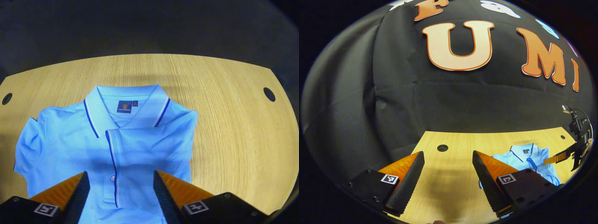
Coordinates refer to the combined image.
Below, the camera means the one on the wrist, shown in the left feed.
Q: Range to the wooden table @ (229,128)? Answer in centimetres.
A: 25.7 cm or so.
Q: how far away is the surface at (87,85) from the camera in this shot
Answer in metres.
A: 0.301 m, roughly.
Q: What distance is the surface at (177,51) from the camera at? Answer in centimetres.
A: Around 35.8 cm.
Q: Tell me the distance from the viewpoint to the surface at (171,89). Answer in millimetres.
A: About 305 mm from the camera.
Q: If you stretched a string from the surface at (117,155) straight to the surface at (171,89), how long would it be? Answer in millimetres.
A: Around 194 mm.
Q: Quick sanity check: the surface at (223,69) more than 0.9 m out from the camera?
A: No
